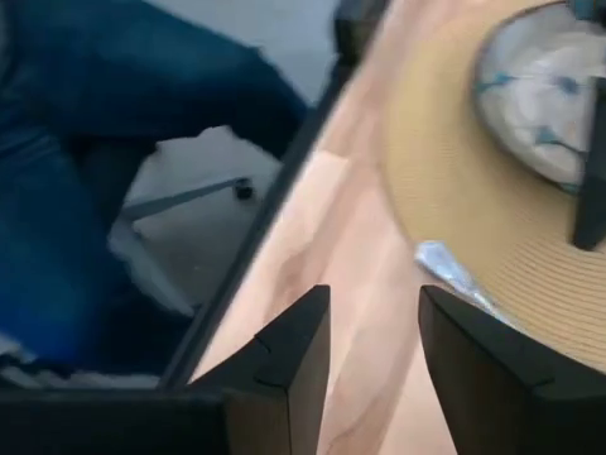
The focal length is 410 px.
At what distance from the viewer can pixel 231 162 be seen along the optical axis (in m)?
1.329

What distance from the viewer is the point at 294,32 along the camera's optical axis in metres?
1.554

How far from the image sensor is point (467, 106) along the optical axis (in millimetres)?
357

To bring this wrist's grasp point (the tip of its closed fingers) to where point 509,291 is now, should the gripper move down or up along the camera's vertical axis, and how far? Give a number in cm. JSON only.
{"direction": "down", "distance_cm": 2.7}

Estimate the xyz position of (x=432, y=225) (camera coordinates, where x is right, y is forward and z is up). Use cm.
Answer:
(10.3, 31.7, 0.1)

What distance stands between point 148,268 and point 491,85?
93.8cm

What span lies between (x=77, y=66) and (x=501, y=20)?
0.532 m

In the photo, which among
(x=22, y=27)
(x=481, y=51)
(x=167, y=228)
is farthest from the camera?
(x=167, y=228)

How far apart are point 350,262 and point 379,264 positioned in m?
0.023

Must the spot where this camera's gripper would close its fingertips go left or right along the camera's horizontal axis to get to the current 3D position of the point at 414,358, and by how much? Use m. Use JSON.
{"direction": "right", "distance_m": 0.059}

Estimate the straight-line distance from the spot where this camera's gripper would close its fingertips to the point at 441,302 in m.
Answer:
0.022

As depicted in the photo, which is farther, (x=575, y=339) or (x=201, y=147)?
(x=201, y=147)

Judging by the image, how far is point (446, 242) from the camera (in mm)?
310

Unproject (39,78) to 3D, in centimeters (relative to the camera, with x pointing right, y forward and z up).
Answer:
(-33.5, 55.0, 19.0)

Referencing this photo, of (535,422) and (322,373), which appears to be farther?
(322,373)

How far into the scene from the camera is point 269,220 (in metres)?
0.347

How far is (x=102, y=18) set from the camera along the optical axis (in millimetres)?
596

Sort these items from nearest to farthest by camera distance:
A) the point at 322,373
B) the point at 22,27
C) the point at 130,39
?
the point at 322,373, the point at 22,27, the point at 130,39

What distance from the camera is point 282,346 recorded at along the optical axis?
7.0 cm

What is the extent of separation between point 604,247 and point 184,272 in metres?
1.089

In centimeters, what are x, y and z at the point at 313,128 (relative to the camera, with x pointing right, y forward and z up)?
(1.1, 38.0, 9.2)

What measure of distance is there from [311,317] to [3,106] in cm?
58.1

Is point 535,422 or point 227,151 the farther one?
point 227,151

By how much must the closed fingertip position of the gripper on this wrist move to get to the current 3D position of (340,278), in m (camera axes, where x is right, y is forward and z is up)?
(0.010, 0.207, -0.020)

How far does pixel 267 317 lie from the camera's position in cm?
31.2

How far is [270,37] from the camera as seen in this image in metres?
1.565

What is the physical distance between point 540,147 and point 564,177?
1.37 inches
